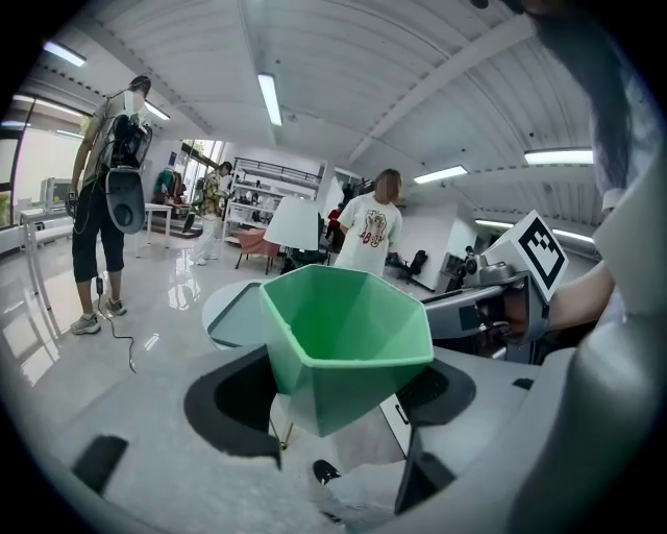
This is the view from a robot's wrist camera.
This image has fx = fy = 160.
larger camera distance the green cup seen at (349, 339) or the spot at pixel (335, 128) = the spot at pixel (335, 128)
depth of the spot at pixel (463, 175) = 235.2 cm
